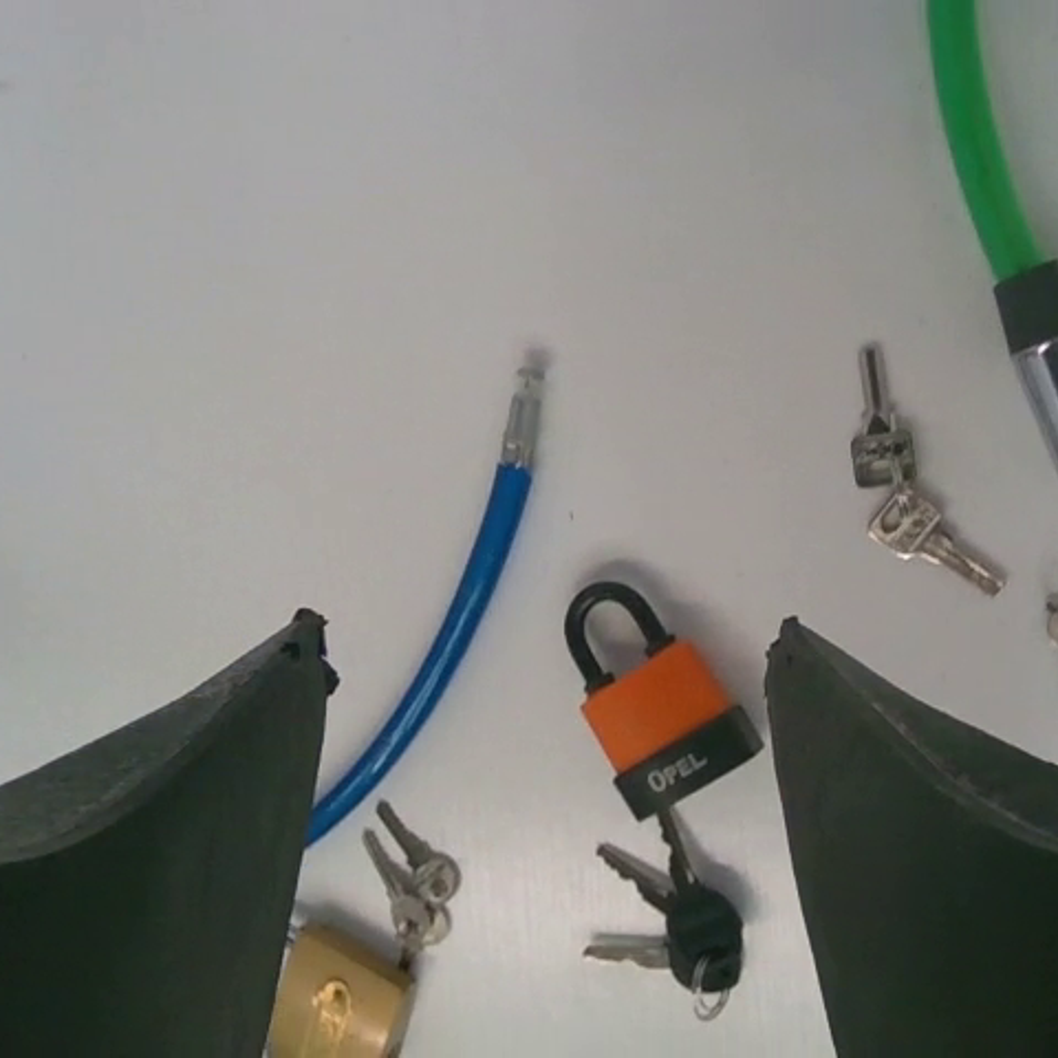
The key seen at (904,527) from the brass padlock seen at (347,990), distance (mm)?
Answer: approximately 264 mm
60 mm of clearance, enough for the lock seen at (671,728)? Yes or no?
Answer: yes
How long is the lock seen at (671,728), measured along its longest visible side (mm)?
Answer: approximately 72 mm
How far does the brass padlock seen at (347,990) lie from the point of view of this shot (mm)?
Answer: approximately 357 mm
The lock seen at (671,728) — depth (mm)?
Answer: approximately 293 mm
What distance is the key seen at (904,527) from the camera at (mm)?
Answer: approximately 281 mm
